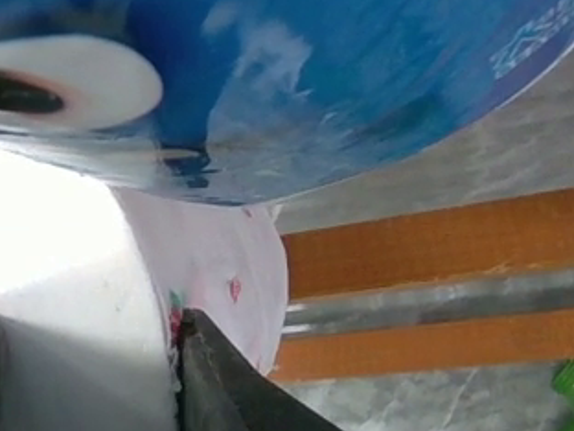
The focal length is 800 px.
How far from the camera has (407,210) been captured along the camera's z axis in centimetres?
39.1

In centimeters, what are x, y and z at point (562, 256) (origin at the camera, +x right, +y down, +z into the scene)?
(6.9, 1.1, 22.5)

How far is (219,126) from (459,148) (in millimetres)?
329

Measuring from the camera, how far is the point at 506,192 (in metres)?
0.383

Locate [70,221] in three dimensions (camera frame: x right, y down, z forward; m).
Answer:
(-0.034, 0.001, 0.123)

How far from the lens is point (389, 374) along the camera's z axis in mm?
390

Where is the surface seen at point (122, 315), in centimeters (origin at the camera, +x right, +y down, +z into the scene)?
(-2.6, 1.6, 12.4)

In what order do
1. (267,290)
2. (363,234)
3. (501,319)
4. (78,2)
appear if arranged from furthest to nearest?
1. (501,319)
2. (363,234)
3. (267,290)
4. (78,2)

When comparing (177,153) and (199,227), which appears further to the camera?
(199,227)

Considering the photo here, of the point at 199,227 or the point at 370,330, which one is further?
the point at 370,330

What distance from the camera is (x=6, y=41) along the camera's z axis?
54 millimetres

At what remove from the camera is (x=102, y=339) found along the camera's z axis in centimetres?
12.5

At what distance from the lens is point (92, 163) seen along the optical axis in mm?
79

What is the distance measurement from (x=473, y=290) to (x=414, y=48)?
1.065ft

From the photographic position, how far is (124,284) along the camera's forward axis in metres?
0.124

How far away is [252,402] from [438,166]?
0.305 metres

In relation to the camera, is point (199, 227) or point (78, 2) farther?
point (199, 227)

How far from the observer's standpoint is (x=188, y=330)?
12.7 cm

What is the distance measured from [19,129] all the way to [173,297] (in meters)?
0.065

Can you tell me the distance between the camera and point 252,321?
0.183 metres

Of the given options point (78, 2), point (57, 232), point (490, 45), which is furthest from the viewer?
point (57, 232)

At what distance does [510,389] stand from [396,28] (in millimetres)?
339
